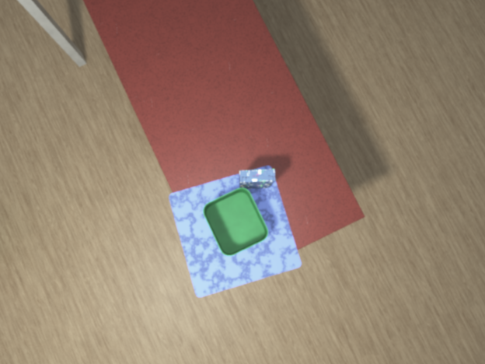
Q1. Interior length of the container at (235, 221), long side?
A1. 200 mm

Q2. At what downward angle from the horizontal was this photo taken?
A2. 81 degrees

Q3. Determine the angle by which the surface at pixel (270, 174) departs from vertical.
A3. 90 degrees

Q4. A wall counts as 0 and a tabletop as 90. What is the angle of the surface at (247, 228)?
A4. 90 degrees

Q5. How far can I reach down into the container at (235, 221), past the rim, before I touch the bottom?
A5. 103 mm

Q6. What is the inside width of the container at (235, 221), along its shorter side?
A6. 177 mm

